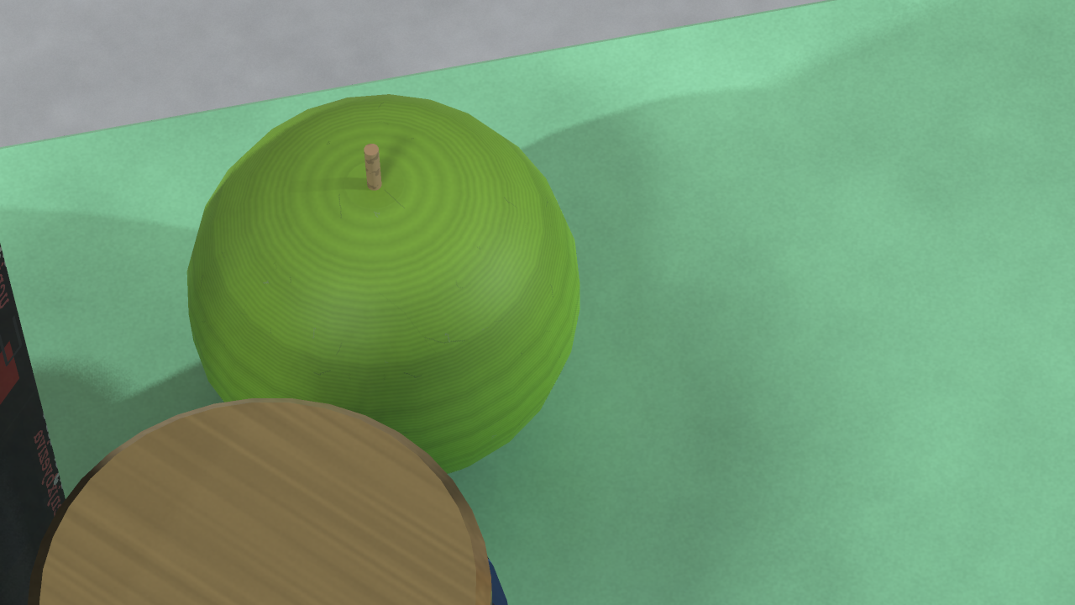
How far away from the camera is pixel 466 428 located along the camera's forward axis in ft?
1.930

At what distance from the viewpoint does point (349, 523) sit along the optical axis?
0.471 m

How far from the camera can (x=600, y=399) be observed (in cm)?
63.4

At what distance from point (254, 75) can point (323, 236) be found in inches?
47.64

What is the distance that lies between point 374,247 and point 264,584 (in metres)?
0.121

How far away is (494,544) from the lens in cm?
61.7

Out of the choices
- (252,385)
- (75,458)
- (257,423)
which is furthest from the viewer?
(75,458)

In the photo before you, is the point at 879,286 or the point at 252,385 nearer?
the point at 252,385

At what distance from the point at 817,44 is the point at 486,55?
1.109 metres

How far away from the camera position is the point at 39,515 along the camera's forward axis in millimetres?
545

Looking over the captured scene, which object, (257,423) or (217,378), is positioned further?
(217,378)

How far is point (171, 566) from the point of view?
468mm

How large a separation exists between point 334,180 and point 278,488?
119 mm

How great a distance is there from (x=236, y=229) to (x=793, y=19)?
0.488ft

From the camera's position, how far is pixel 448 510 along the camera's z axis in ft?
1.549

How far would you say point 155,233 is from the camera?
657 millimetres

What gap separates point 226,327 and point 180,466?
0.368ft

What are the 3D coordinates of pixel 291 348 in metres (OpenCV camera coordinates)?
(-0.042, 0.008, 0.579)

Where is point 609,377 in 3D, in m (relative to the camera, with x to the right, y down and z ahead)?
(0.014, 0.014, 0.637)

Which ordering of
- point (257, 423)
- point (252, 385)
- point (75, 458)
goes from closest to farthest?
point (257, 423), point (252, 385), point (75, 458)

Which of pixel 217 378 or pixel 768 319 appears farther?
pixel 768 319

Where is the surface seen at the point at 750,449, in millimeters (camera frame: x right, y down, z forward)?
(40, 27, 627)

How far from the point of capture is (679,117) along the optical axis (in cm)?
67.1
